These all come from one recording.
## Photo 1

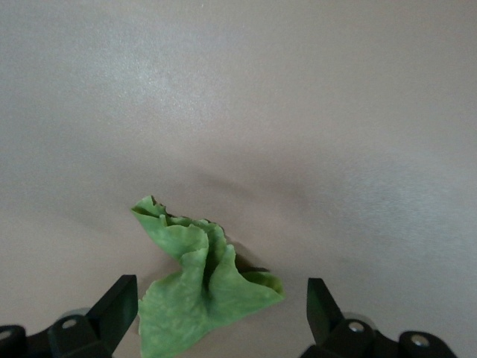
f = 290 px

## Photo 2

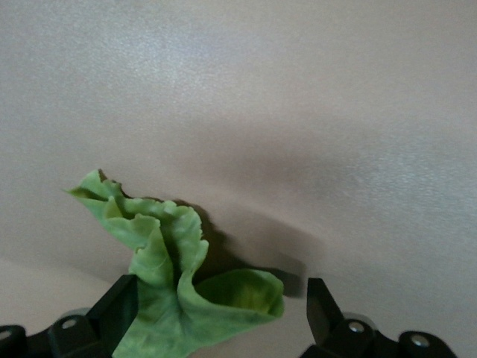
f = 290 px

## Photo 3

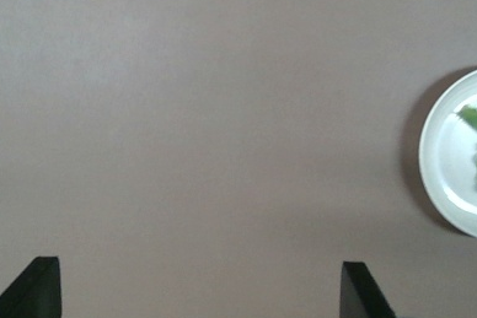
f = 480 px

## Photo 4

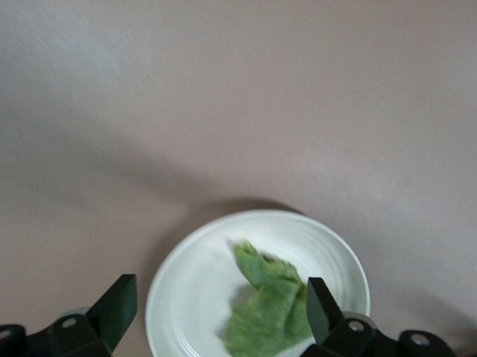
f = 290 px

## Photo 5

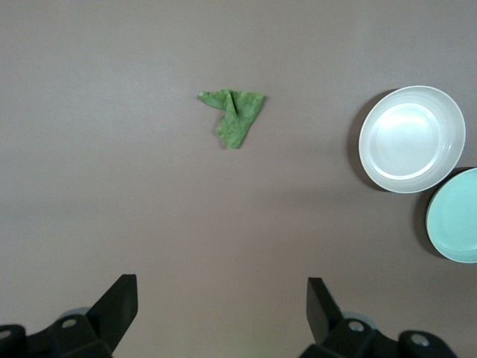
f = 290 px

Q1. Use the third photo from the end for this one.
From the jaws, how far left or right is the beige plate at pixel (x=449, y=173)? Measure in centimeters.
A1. right 25.4

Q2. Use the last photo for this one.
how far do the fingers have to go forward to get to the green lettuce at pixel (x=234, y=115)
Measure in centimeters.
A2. 37.1

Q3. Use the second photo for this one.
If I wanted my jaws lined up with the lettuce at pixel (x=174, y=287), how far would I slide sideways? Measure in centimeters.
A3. left 2.3

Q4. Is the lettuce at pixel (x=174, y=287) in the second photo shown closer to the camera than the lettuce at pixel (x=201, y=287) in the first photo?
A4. Yes.

